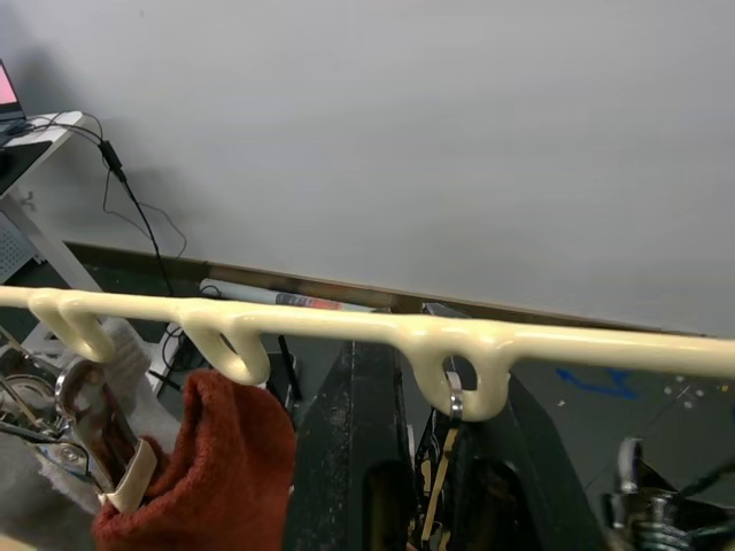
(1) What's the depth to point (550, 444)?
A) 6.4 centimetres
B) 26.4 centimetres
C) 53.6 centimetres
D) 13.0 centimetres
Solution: A)
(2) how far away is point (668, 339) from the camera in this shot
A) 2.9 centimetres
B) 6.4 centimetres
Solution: B)
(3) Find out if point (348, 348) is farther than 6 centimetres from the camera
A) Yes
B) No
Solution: A)
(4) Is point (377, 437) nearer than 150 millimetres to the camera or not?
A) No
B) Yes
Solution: B)
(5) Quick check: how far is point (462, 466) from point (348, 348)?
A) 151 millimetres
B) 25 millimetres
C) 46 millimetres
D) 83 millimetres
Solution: B)
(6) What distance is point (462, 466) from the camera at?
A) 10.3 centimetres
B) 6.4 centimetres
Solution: B)
